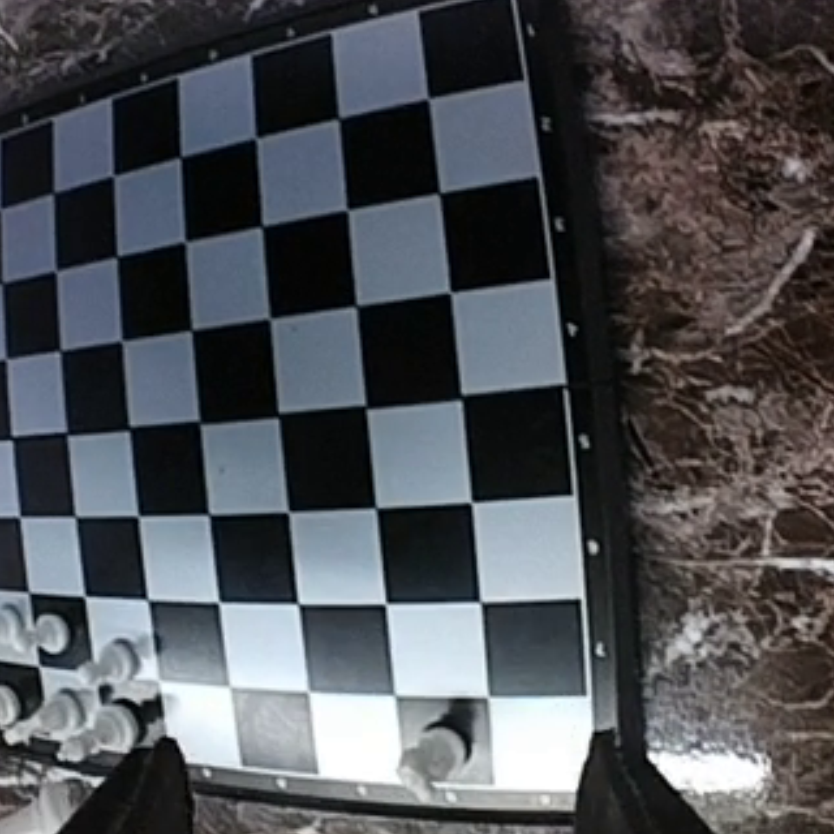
Query: Give me the range from the camera to the board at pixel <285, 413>.
Options: 0.29 m | 0.13 m | 0.44 m | 0.20 m
Result: 0.29 m
Query: Give me the range from the camera to the white pawn at pixel <118, 663>.
Options: 0.45 m | 0.31 m
Result: 0.31 m
Query: Right or left: which way to slide the gripper toward the board?
Options: right | left
Result: left
Query: State the lateral offset of the white pawn at pixel <118, 663> with respect to the gripper tips.
Options: right 0.10 m | left 0.10 m
Result: left 0.10 m
